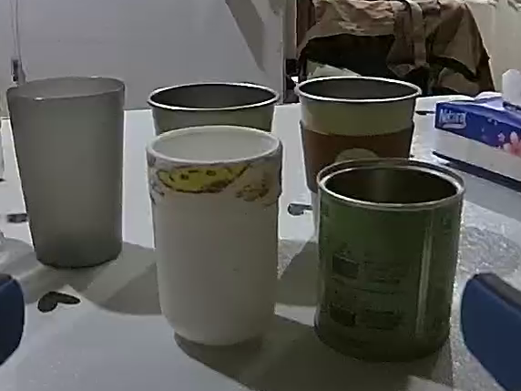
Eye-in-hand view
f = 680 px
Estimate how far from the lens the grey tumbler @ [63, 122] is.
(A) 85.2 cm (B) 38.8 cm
(B) 38.8 cm
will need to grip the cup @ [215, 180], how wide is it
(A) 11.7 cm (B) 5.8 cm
(B) 5.8 cm
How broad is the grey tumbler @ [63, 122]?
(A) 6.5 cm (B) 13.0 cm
(A) 6.5 cm
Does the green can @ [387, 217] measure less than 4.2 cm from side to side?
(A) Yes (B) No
(B) No
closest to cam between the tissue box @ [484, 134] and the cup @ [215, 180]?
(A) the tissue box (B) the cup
(B) the cup
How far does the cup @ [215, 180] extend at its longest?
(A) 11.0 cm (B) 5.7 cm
(A) 11.0 cm
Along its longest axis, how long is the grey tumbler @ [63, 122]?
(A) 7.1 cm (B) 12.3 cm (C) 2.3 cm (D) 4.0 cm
(B) 12.3 cm
